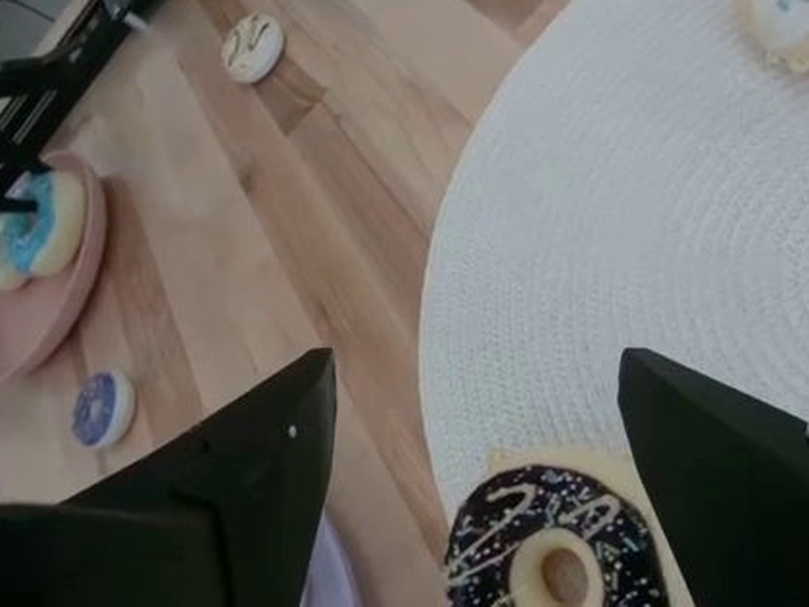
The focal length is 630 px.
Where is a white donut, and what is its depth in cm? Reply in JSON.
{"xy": [43, 233], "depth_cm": 46.2}
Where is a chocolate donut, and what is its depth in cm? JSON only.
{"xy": [542, 509], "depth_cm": 20.2}
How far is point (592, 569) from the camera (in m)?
0.189
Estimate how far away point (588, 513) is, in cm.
19.3
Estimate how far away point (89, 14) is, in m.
0.597
